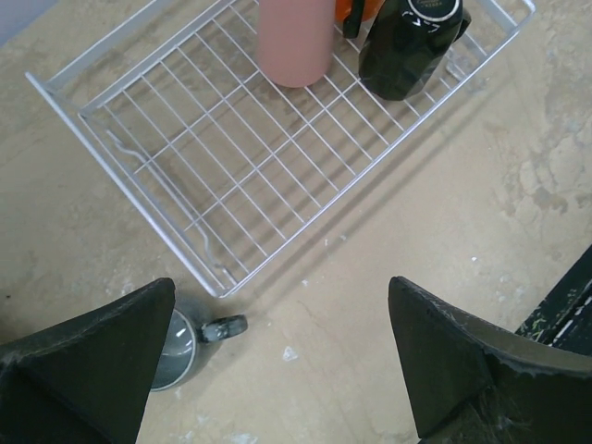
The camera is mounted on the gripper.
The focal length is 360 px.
Sweeping your eyes across from the right edge, would the black mug at <412, 34> be seen after or before the midpoint?
before
With the picture turned half a revolution, where would the gripper lie relative to the black mug at <412, 34>, right or left?
right
